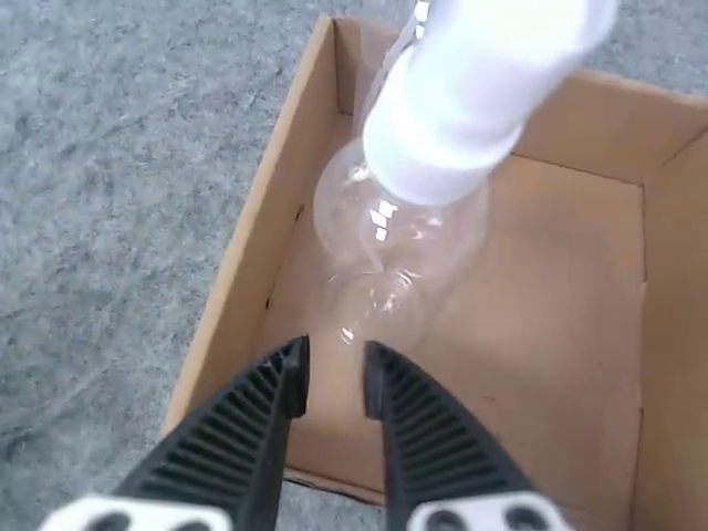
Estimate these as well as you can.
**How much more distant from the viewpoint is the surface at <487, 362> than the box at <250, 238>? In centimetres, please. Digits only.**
4.2

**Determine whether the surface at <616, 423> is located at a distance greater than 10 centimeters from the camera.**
Yes

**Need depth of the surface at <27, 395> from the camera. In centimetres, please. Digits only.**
17.5

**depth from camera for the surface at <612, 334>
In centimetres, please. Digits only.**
20.1

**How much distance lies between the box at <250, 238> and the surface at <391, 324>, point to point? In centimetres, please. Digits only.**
7.0

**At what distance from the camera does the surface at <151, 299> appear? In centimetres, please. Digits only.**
19.2

